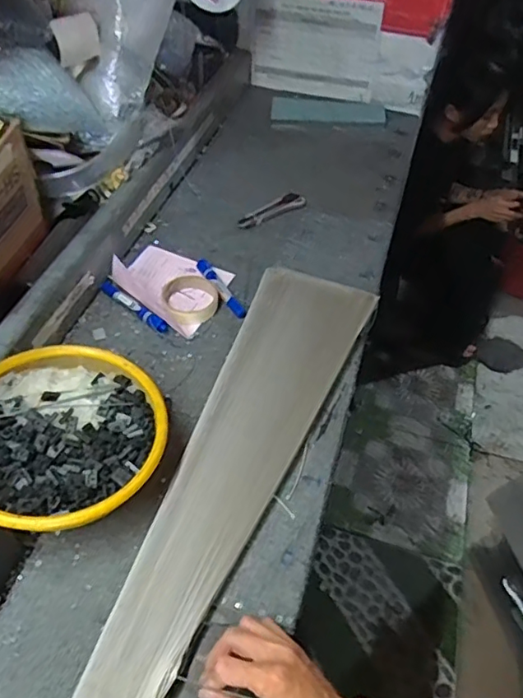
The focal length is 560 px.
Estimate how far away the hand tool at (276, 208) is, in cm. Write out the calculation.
Edge pixels: (237, 223), (304, 197)
Actual size across the view ≈ 13.2 cm
Apparent size = sqrt((304 - 237)^2 + (223 - 197)^2) = 72 px
Distance = focal length * actual size / apparent size = 560 * 13.2 / 72 = 102.7 cm
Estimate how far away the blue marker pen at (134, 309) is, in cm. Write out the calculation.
Edge pixels: (103, 282), (167, 332)
Actual size across the view ≈ 12.6 cm
Apparent size = sqrt((167 - 103)^2 + (332 - 282)^2) = 81 px
Distance = focal length * actual size / apparent size = 560 * 12.6 / 81 = 87.1 cm
